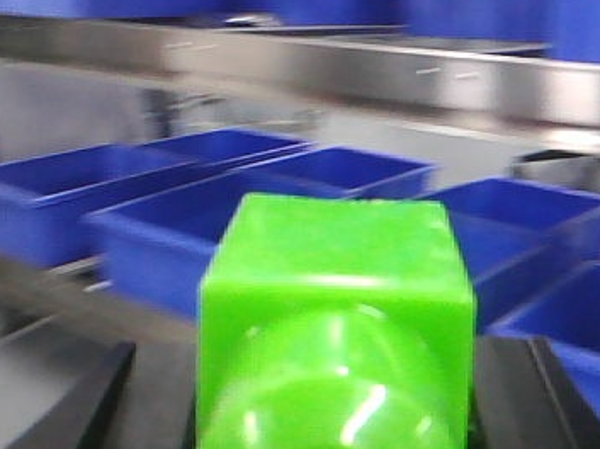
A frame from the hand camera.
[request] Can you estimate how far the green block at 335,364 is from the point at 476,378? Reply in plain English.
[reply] approx 1.0 inches
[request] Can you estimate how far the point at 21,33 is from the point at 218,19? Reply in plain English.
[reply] approx 15.4 inches
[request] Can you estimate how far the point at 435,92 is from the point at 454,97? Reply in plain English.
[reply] approx 1.1 inches
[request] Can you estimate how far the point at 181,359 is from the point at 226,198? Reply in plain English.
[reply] approx 74.6 inches
